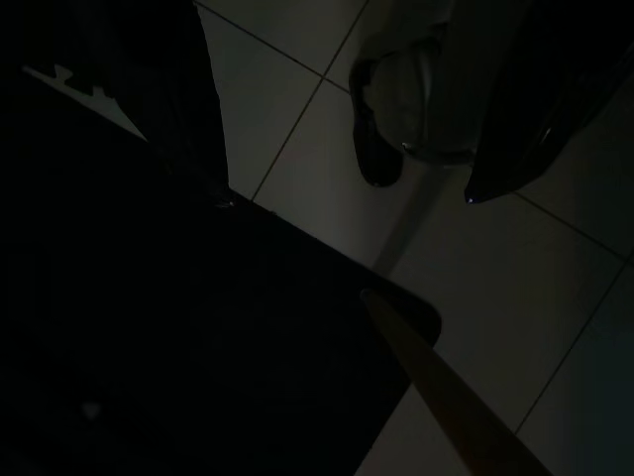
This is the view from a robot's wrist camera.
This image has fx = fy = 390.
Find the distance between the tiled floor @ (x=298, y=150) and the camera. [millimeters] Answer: ~627 millimeters
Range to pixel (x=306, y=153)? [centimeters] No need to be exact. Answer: ~63 centimeters
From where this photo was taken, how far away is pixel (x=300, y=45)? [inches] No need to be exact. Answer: ~24 inches
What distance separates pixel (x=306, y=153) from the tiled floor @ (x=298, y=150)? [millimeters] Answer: ~13 millimeters
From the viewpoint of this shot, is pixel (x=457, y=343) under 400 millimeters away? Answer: no
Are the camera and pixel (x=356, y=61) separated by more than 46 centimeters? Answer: yes
